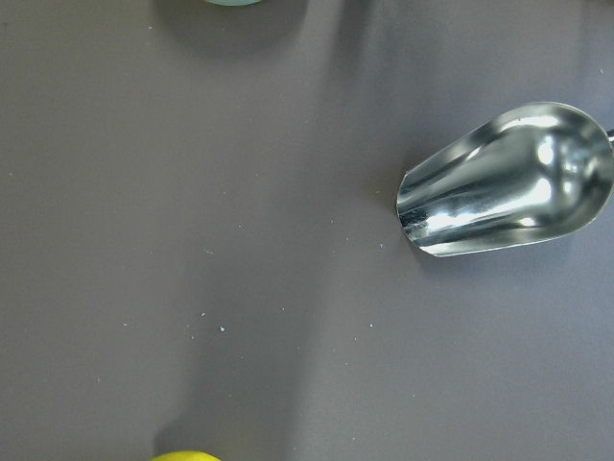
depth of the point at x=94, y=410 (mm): 355
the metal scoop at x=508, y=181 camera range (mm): 314
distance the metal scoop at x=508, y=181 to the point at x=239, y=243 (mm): 207
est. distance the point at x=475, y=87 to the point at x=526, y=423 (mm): 261
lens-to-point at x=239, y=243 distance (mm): 358
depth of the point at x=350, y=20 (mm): 367
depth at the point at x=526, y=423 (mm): 331
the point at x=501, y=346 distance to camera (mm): 337
